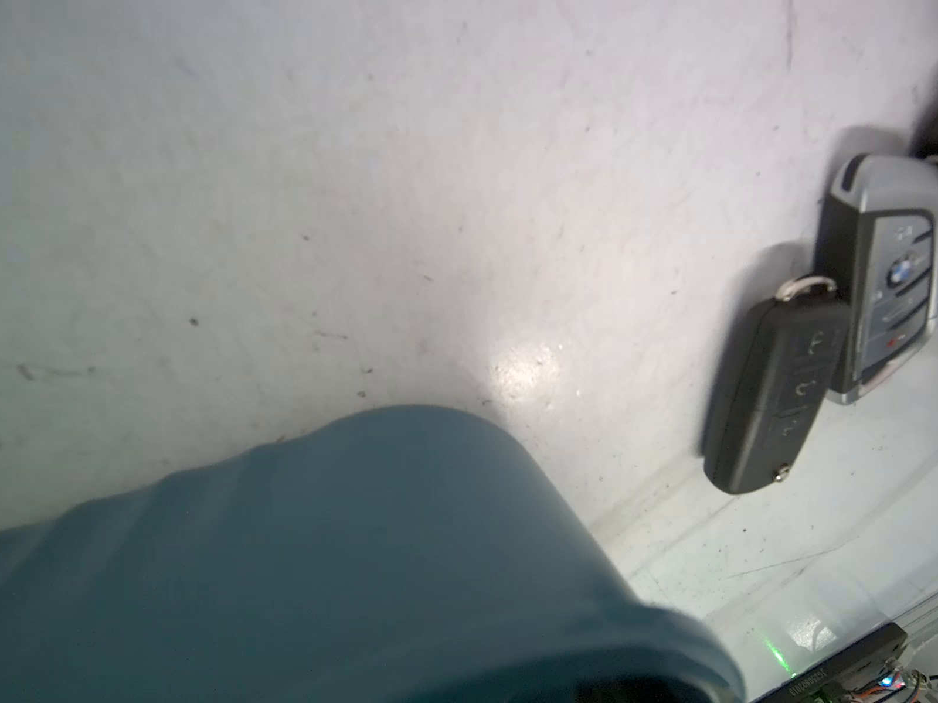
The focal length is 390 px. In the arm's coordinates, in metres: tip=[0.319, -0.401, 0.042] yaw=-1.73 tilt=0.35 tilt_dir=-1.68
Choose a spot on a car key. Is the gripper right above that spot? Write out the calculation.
Car key: at (780, 362)
Where the gripper would land: (452, 512)
Gap right in the image ≈ 0.088 m
Gap up in the image ≈ 0.037 m
Image right, in the arm's axes = (cos(yaw), sin(yaw)) = (cos(-1.73), sin(-1.73)) = (-0.159, -0.987)
Image up, in the arm's axes = (-sin(yaw), cos(yaw)) = (0.987, -0.159)
Move = gap right × image right + gap up × image up = 0.088 × (-0.159, -0.987) + 0.037 × (0.987, -0.159) = (0.023, -0.093) m
Goal = tip + move = (0.319, -0.401) + (0.023, -0.093) = (0.342, -0.494) m
Length of the move = √(0.023² + (-0.093)²) = 0.096 m
Lined up (within 0.02 m)? 0.096 ≥ 0.02, so no
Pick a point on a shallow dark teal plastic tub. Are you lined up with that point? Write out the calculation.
Shallow dark teal plastic tub: at (377, 560)
Where the gripper would land: (452, 512)
Gap right in the image ≈ -0.022 m
Gap up in the image ≈ 0.040 m, ignoring height (the point only appears below the landing spot because of the viewpoint)
Image right, in the arm's axes = (cos(yaw), sin(yaw)) = (cos(-1.73), sin(-1.73)) = (-0.159, -0.987)
Image up, in the arm's axes = (-sin(yaw), cos(yaw)) = (0.987, -0.159)
Move = gap right × image right + gap up × image up = -0.022 × (-0.159, -0.987) + 0.040 × (0.987, -0.159) = (0.043, 0.015) m
Goal = tip + move = (0.319, -0.401) + (0.043, 0.015) = (0.362, -0.386) m
Length of the move = √(0.043² + 0.015²) = 0.046 m
Lined up (within 0.02 m)? 0.046 ≥ 0.02, so no
